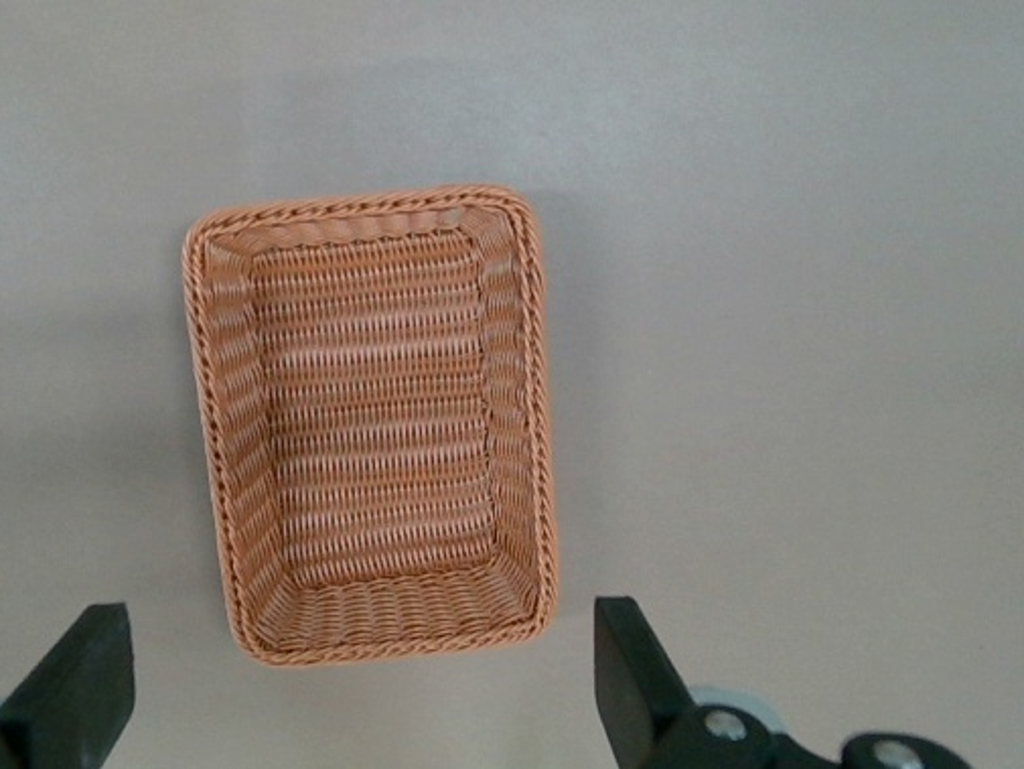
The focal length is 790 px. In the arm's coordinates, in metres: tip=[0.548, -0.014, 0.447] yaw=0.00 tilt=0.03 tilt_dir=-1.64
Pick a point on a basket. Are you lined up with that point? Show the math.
Basket: at (368, 325)
Going straight down, the gripper lands at: (397, 320)
Error right in the image ≈ -0.022 m
Error up in the image ≈ -0.004 m
Image right, in the arm's axes = (cos(yaw), sin(yaw)) = (cos(0.00), sin(0.00)) = (1.000, 0.000)
Image up, in the arm's axes = (-sin(yaw), cos(yaw)) = (0.000, 1.000)
Move = error right × image right + error up × image up = -0.022 × (1.000, 0.000) + (-0.004) × (0.000, 1.000) = (-0.022, -0.004) m
New position = tip + move = (0.548, -0.014) + (-0.022, -0.004) = (0.526, -0.018) m
Distance to move = √((-0.022)² + (-0.004)²) = 0.022 m
Lined up (within 0.02 m)? 0.022 ≥ 0.02, so no
